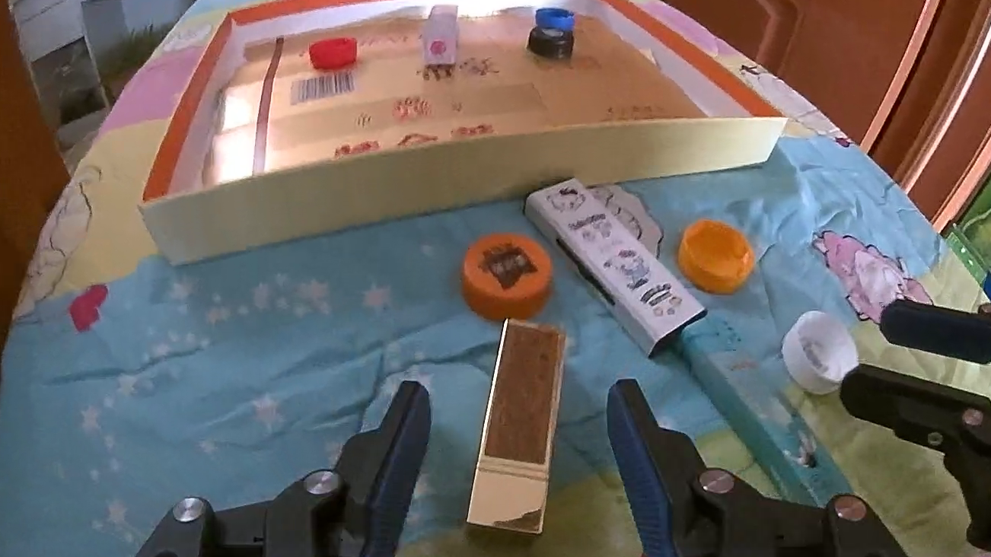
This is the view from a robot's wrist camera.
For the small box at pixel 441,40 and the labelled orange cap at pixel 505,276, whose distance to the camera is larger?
the small box

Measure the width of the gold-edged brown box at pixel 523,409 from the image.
approx. 0.7 in

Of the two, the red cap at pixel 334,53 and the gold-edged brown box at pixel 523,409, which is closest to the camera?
the gold-edged brown box

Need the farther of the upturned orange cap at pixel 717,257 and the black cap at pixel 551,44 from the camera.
the black cap

